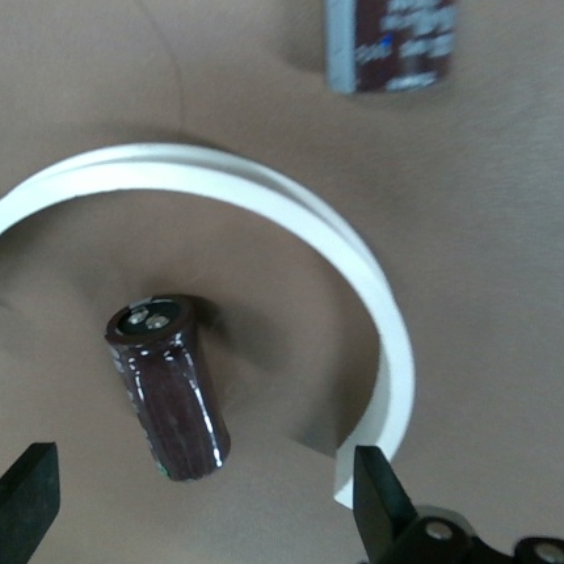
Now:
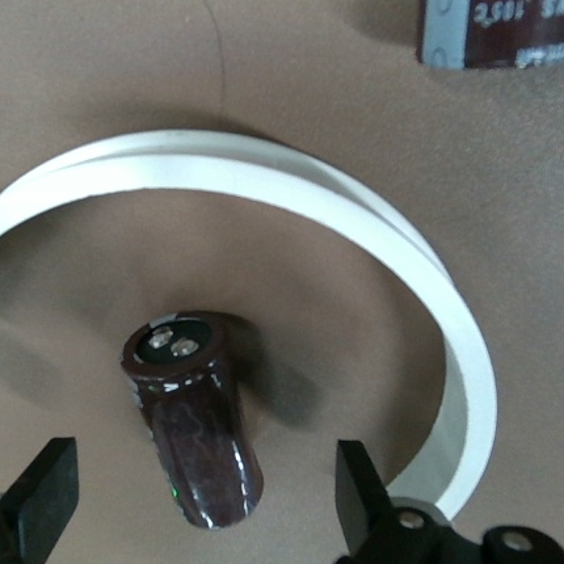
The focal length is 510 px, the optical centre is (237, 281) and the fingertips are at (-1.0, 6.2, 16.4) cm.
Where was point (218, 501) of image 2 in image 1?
[190, 455]
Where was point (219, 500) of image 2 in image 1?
[191, 454]
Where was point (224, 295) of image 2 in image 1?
[192, 280]
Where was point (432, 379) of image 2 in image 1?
[366, 350]
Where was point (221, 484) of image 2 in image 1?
[192, 440]
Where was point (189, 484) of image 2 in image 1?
[164, 440]
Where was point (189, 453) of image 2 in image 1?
[163, 413]
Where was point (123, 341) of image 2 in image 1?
[107, 320]
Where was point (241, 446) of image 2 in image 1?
[208, 406]
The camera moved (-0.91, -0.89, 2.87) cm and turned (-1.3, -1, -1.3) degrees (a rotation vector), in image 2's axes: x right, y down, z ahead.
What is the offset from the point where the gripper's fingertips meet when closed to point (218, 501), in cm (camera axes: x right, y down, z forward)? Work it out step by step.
In image 1: (190, 455)
Lens distortion: small
Without the rotation = (190, 455) rotated by (1.3, 1, 1.3) degrees = (196, 441)
Parallax in y = 441 - 501 = -60 px
Pixels from centre = 441 - 281 = 160 px
Depth = (focal length * move down - pixels from centre * move ahead) / parallax = (510 * (-0.89) - 160 * 2.87) / (-60) = (-453.9 - 459.2) / (-60) = -913.1 / (-60) = 15.2 cm
Right of the camera = (x - centre x) * depth / focal length = (218 - 237) * 15.2 / 510 = -0.6 cm
Down from the camera = (y - centre y) * depth / focal length = (501 - 281) * 15.2 / 510 = 6.6 cm
Offset = (right, down, depth) - fingertips = (-0.6, 6.6, 15.2) - (-1.0, 6.2, 16.4) = (0.4, 0.4, -1.2) cm
Would the fingertips close on that exact spot? yes
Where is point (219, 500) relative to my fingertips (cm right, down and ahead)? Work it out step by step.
In image 1: (191, 454)
Lens distortion: small
Without the rotation = (191, 454) rotated by (1.3, 1, 1.3) degrees = (197, 440)
Parallax in y = 440 - 500 = -60 px
Pixels from centre = 440 - 281 = 159 px
Depth = (focal length * move down - pixels from centre * move ahead) / parallax = (510 * (-0.89) - 159 * 2.87) / (-60) = (-453.9 - 456.33) / (-60) = -910.23 / (-60) = 15.2 cm
Right of the camera = (x - centre x) * depth / focal length = (219 - 237) * 15.2 / 510 = -0.5 cm
Down from the camera = (y - centre y) * depth / focal length = (500 - 281) * 15.2 / 510 = 6.5 cm
Offset = (right, down, depth) - fingertips = (-0.5, 6.5, 15.2) - (-1.0, 6.2, 16.4) = (0.5, 0.3, -1.2) cm
Would the fingertips close on that exact spot? yes
